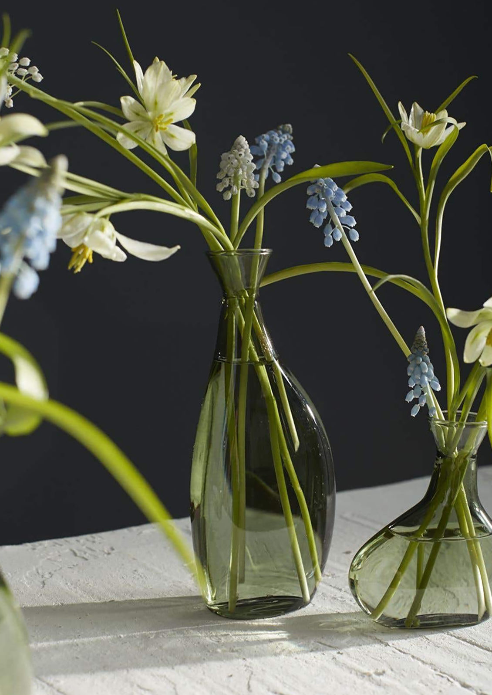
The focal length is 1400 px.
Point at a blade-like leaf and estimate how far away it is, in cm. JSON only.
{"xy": [304, 178], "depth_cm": 76.2}
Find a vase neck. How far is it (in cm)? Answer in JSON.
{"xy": [242, 307], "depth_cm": 82.1}
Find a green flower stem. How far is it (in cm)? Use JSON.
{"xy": [367, 283], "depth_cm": 82.3}
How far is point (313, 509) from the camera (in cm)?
82.5
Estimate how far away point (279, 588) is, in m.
0.829
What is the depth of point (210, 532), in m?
0.815
